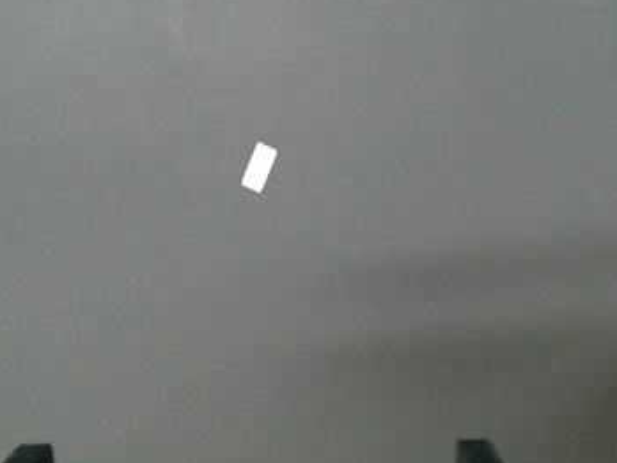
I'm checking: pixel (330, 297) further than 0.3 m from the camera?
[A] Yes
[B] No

A

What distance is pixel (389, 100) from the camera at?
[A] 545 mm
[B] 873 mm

A

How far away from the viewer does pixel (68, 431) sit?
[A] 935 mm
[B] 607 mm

B

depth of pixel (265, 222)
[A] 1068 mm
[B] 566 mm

B

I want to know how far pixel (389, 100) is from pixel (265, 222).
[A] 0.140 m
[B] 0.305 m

A

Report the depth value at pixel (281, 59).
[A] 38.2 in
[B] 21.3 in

B

